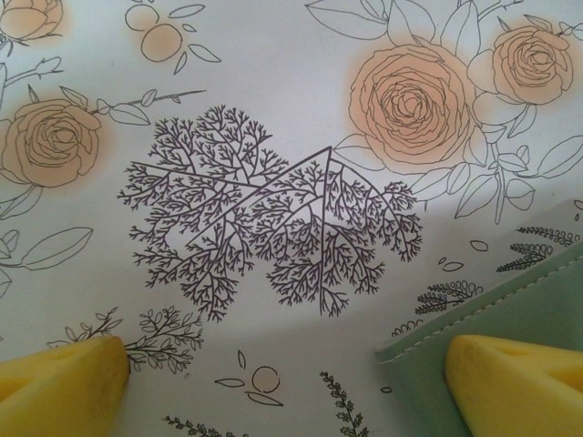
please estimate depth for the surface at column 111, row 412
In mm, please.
About 85 millimeters
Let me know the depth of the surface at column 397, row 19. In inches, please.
About 4.3 inches
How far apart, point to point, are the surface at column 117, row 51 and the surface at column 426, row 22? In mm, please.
About 95 millimeters
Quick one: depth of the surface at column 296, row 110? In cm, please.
About 10.5 centimeters
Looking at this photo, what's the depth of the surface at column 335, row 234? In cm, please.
About 10.2 centimeters
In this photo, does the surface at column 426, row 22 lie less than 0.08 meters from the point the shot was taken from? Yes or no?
No
